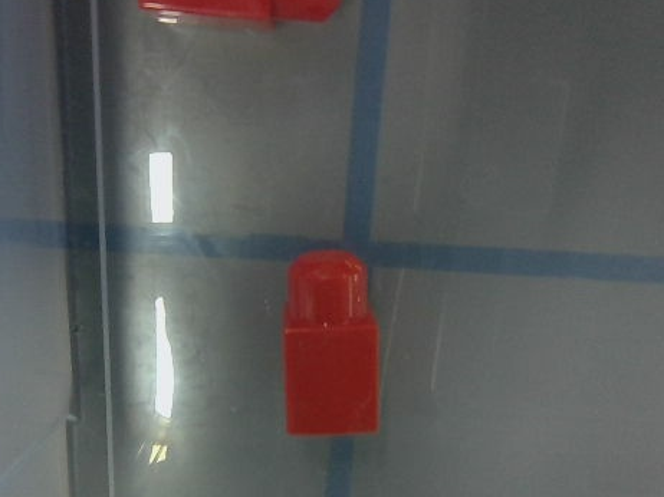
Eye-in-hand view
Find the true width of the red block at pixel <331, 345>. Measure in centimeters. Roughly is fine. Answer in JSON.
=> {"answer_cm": 3}
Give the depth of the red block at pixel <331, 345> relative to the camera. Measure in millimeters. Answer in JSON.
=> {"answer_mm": 222}
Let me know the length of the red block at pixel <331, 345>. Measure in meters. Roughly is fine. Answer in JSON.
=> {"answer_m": 0.06}
